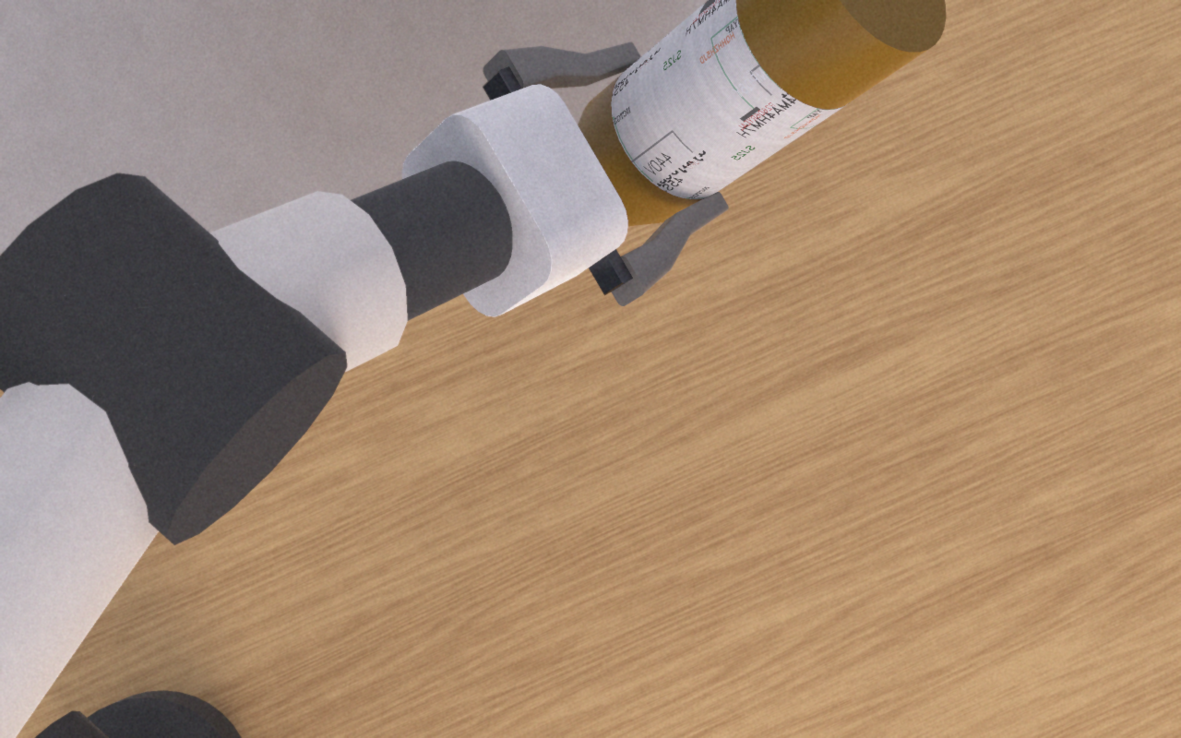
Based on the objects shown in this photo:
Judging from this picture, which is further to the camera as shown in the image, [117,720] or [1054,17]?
[1054,17]

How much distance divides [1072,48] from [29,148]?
1.050 metres

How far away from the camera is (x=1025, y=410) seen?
28.39 inches

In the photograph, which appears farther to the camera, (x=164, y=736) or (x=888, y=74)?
(x=164, y=736)

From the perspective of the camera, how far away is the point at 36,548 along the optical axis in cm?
35.1

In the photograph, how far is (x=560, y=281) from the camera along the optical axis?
494 mm

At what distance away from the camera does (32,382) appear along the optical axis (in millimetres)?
365

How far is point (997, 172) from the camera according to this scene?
0.734 m

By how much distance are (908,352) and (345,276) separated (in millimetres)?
398

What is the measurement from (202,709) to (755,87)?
421 mm

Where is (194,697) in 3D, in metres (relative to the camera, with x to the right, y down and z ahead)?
(-0.201, 0.167, 0.699)

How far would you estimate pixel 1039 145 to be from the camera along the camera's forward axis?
0.735 metres

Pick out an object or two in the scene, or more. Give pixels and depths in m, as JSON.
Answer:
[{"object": "bottle", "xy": [743, 90], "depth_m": 0.480}]

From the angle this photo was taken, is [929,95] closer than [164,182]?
Yes

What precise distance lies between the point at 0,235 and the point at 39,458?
3.706 feet

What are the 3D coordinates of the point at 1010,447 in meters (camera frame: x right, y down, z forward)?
(0.219, 0.041, 0.719)

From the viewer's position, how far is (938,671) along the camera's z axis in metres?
0.708

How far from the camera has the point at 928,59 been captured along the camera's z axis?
0.740 m
